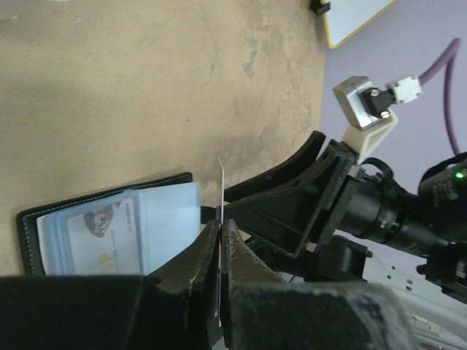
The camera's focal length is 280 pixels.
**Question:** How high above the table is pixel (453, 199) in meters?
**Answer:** 0.231 m.

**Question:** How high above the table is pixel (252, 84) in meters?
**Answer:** 0.000 m.

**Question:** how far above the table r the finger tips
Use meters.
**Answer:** 0.121 m.

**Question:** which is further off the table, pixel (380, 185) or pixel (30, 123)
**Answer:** Pixel (380, 185).

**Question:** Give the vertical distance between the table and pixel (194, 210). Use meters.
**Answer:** 0.019 m.

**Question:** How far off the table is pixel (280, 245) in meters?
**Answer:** 0.109 m.

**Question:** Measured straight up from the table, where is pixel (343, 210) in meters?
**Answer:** 0.158 m.

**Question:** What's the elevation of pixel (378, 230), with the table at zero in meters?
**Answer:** 0.184 m.

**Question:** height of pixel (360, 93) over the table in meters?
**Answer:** 0.160 m.

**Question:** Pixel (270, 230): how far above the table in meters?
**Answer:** 0.101 m.

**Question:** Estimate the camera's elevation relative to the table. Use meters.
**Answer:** 0.201 m.

